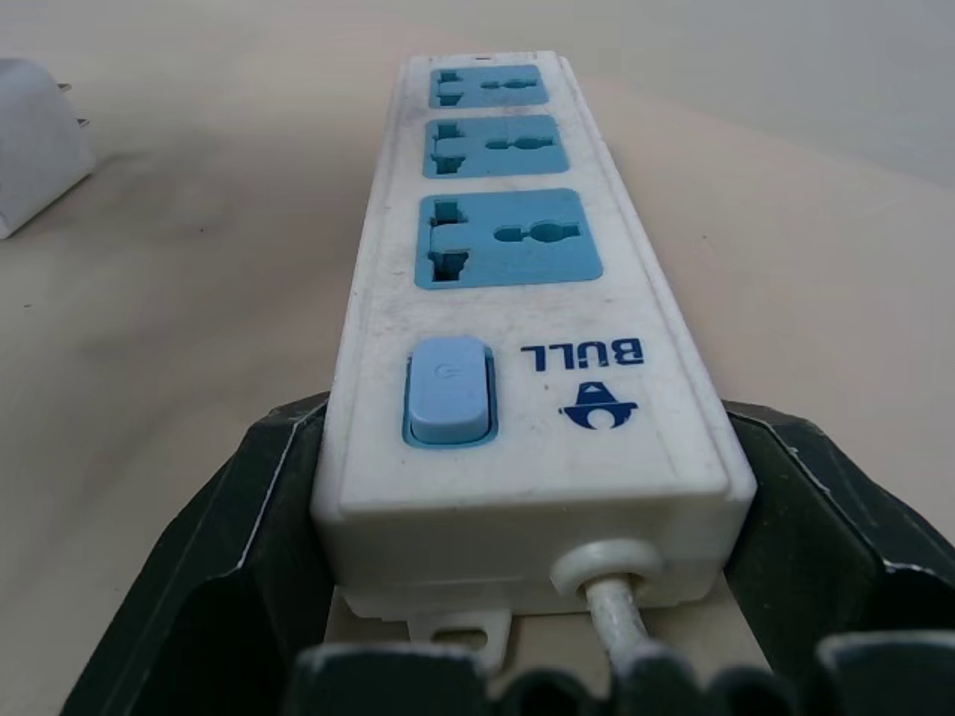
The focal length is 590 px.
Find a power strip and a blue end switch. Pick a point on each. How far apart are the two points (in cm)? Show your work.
Power strip: at (528, 446), depth ≈ 7.3 cm
Blue end switch: at (449, 387), depth ≈ 7.7 cm
Offset in the image plane ≈ 1.2 cm
Depth offset = 7.7 - 7.3 = 0.4 cm
Straight-line distance = sqrt(offset in the image plane^2 + depth offset^2) = sqrt(1.2^2 + 0.4^2) = 1.3 cm
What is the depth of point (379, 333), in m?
0.09
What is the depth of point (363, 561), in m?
0.07
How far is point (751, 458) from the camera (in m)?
0.07
